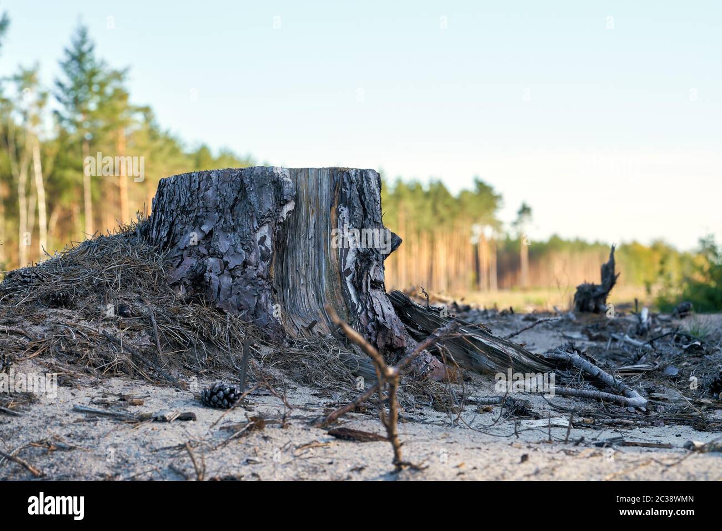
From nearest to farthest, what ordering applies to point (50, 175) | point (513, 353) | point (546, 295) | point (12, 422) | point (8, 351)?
1. point (12, 422)
2. point (8, 351)
3. point (513, 353)
4. point (50, 175)
5. point (546, 295)

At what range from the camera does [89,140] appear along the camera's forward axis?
1335 inches

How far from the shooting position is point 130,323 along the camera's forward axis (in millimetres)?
4445

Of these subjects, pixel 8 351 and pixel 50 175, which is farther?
pixel 50 175

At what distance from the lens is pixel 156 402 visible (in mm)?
3533

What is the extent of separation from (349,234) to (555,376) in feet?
8.15

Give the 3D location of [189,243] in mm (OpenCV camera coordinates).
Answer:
(-1615, -209, 5062)

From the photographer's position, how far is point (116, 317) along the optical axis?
177 inches

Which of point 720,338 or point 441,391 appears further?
point 720,338

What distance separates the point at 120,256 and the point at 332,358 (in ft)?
7.66

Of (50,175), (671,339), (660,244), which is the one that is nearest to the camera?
(671,339)

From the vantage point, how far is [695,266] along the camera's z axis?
13789mm

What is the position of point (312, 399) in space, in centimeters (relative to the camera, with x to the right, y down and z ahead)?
(-36, 100, 403)

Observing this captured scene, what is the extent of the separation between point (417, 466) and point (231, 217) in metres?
3.15

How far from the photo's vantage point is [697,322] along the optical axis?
28.4 feet

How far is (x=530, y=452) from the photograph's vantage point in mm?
2930

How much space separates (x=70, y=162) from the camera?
3466cm

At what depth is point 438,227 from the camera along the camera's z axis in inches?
2606

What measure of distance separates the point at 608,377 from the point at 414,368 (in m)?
1.86

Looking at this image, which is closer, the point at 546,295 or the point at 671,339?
the point at 671,339

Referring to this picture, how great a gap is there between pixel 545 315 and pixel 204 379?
8215 millimetres

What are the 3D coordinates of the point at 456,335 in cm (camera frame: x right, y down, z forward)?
(53, 39, 301)

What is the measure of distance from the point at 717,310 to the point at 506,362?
33.2 feet
